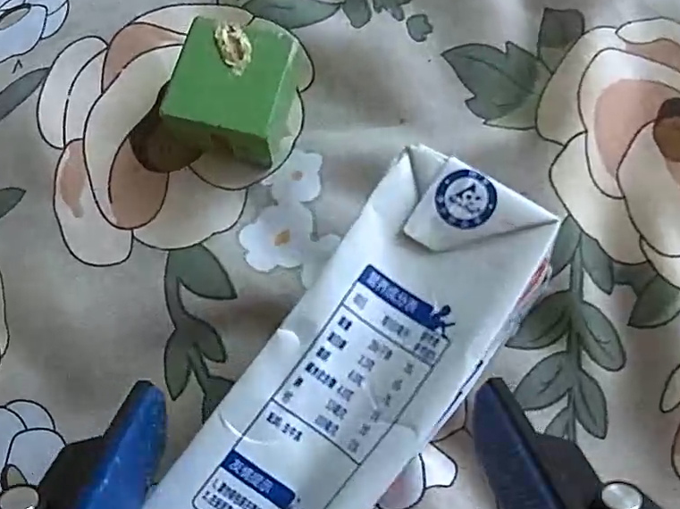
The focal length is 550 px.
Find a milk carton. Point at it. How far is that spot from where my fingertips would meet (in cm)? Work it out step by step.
Where the fingertips would meet: at (322, 406), depth ≈ 12.9 cm
Milk carton: at (323, 413), depth ≈ 9.8 cm
Ahead = object depth − fingertip depth = 9.8 − 12.9 = -3.1 cm
Right of the fingertips ≈ 0.0 cm
Down from the fingertips ≈ -0.7 cm
Total distance = √(ahead² + right² + down²) = √((-3.1)² + 0.0² + (-0.7)²) = 3.2 cm
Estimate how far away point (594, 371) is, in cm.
12.8
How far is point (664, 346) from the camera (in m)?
0.123
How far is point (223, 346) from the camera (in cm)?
14.2
